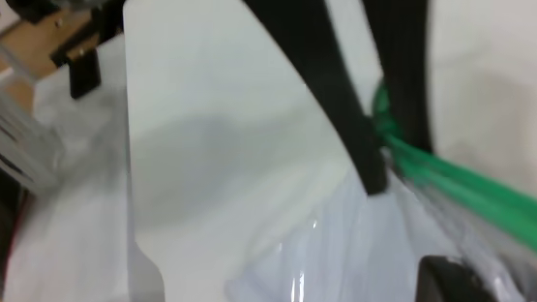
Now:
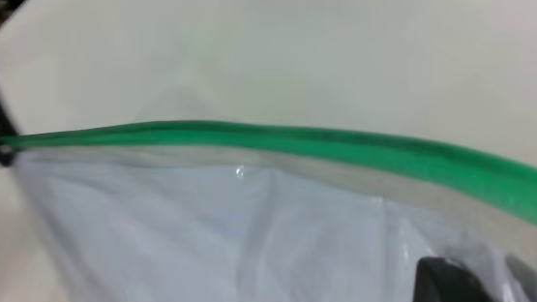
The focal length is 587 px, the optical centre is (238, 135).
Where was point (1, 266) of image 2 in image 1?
[219, 187]
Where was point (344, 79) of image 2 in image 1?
out of view
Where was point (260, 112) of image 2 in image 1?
out of view
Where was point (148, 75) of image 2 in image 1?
[450, 39]
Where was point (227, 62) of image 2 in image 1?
out of view
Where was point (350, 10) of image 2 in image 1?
out of view
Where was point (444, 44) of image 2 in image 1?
out of view
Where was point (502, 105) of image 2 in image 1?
out of view
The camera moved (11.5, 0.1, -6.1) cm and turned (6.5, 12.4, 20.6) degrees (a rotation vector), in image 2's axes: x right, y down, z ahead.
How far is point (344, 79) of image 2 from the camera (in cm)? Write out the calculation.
In image 1: out of view, so can't triangulate
Estimated depth ≈ 40.5 cm
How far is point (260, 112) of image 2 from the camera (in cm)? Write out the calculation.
In image 1: out of view, so can't triangulate
Estimated depth ≈ 43.0 cm
